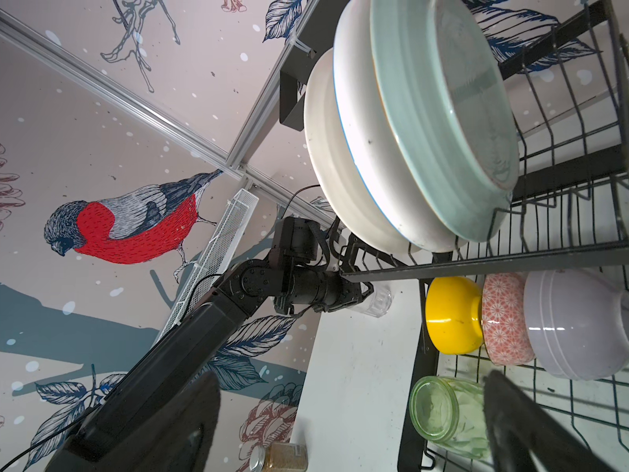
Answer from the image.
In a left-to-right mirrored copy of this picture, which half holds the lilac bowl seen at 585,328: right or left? Left
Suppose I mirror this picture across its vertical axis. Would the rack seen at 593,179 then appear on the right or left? Left
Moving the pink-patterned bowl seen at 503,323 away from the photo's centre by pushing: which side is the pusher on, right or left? Left
